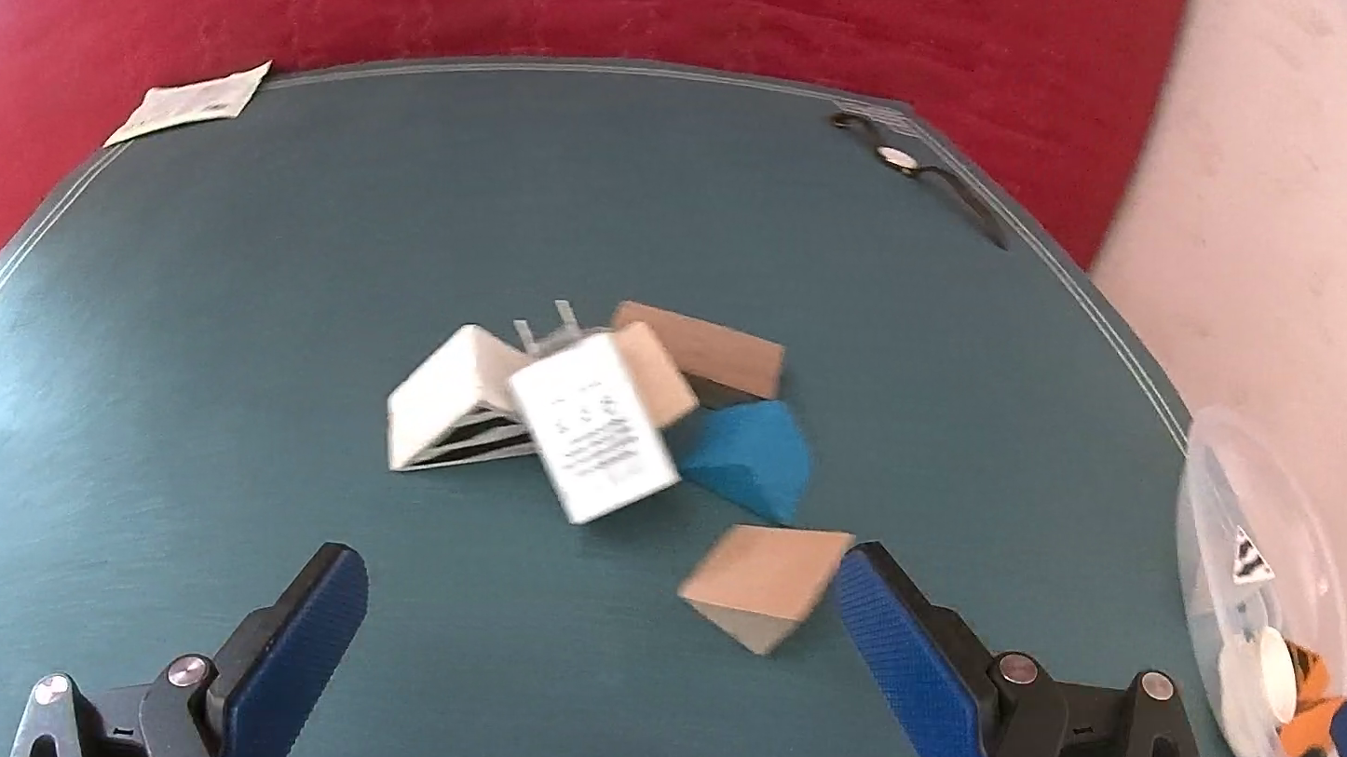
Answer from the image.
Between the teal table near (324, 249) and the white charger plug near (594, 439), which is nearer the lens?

white charger plug

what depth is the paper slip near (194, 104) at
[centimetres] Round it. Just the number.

36

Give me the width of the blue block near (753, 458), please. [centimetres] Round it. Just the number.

4

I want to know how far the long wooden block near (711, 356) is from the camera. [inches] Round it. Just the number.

7

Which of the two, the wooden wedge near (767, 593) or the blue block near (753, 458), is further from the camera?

blue block

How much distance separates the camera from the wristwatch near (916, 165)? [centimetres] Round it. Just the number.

36

